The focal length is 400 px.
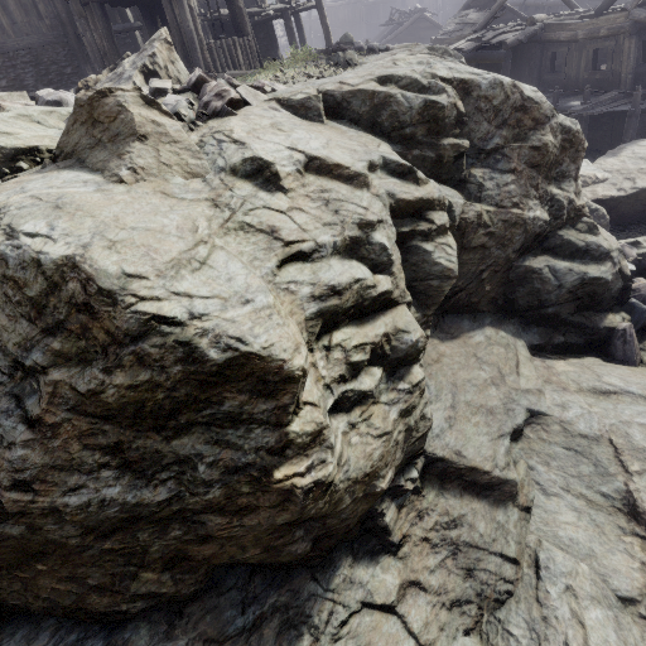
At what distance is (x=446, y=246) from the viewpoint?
560cm

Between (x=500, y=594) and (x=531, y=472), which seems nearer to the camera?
(x=500, y=594)

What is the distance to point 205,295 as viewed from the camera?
9.30ft

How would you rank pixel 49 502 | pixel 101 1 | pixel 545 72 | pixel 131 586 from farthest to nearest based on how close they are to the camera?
1. pixel 545 72
2. pixel 101 1
3. pixel 131 586
4. pixel 49 502

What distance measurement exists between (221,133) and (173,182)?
97 cm

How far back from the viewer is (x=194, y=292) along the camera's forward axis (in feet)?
9.29

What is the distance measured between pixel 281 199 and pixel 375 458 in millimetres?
2720

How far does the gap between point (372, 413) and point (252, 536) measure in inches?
60.7

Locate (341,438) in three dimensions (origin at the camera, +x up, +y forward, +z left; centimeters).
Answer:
(-105, 381, -18)

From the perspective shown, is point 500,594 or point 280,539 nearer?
point 280,539

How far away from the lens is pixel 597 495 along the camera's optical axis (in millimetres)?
5601

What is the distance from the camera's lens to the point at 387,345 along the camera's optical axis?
4395mm

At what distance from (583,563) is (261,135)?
6338 mm

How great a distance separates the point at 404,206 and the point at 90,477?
4232 millimetres

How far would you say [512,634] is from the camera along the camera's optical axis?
4671 mm

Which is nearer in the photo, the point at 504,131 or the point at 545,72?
the point at 504,131

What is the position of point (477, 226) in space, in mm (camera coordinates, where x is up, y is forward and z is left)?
(1674, 6729, -2664)

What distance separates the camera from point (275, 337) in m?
2.92

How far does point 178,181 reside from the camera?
366 cm

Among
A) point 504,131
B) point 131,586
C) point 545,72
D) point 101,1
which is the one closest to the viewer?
point 131,586

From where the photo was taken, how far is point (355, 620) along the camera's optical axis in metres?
4.46

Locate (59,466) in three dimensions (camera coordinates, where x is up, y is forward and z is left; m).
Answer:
(-0.95, 2.87, 1.76)

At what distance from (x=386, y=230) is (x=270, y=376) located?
8.02ft
